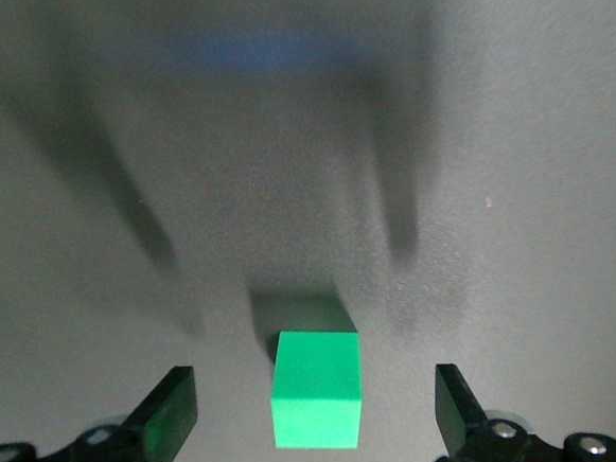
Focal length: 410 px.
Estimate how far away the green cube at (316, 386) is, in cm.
16.8
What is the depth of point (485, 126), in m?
0.127
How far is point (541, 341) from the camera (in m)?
0.184
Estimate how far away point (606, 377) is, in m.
0.200
